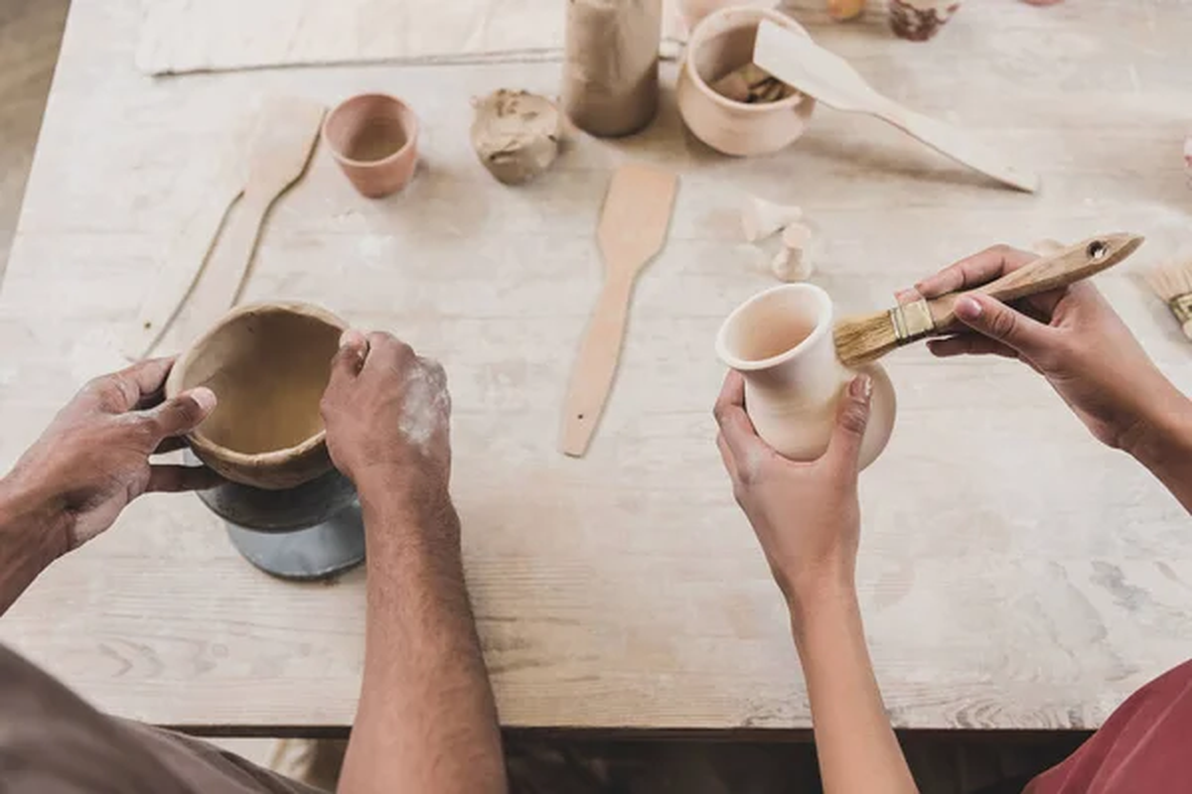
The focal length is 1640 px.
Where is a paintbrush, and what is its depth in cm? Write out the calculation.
Position in the image: (1006, 290)
Edges: (839, 350), (1141, 239)
Size in the image = √((1141 - 839)² + (350 - 239)²) = 322 px
True size ≈ 19.5 cm
Distance = focal length · true size / size in the image = 1640 · 19.5 / 322 = 99.3 cm
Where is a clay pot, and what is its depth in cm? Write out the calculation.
Position in the image: (263, 392)
Edges: (255, 487), (273, 304)
Size in the image = √((273 - 255)² + (487 - 304)²) = 184 px
True size ≈ 12.7 cm
Distance = focal length · true size / size in the image = 1640 · 12.7 / 184 = 113.2 cm
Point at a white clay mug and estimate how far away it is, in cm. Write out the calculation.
Position in the image: (799, 372)
Edges: (745, 302), (867, 465)
Size in the image = √((867 - 745)² + (465 - 302)²) = 204 px
True size ≈ 12.4 cm
Distance = focal length · true size / size in the image = 1640 · 12.4 / 204 = 99.7 cm
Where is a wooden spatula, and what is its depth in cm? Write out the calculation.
Position in the image: (612, 308)
Edges: (573, 455), (650, 167)
Size in the image = √((650 - 573)² + (455 - 167)²) = 298 px
True size ≈ 23.0 cm
Distance = focal length · true size / size in the image = 1640 · 23.0 / 298 = 126.6 cm
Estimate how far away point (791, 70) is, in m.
1.259
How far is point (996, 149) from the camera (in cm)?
131.2
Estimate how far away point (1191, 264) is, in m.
1.234
